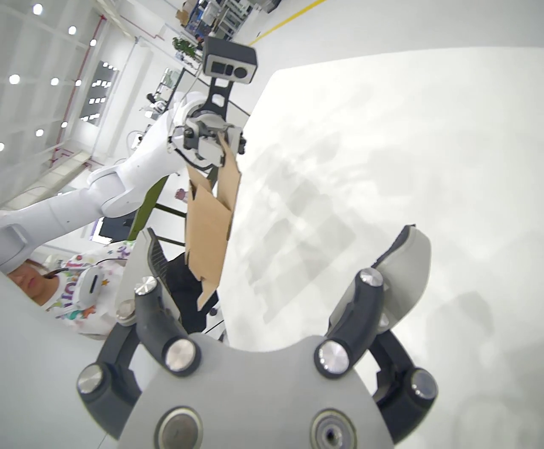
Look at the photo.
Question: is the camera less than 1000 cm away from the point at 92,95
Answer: yes

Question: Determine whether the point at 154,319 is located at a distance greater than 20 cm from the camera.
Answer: no

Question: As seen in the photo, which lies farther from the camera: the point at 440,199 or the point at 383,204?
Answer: The point at 383,204 is the more distant one.

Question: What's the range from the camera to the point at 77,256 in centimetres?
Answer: Somewhere near 82.6 cm.

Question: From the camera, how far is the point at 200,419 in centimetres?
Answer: About 4.6 cm.

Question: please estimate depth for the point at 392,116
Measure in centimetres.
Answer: It's about 27.2 cm away.

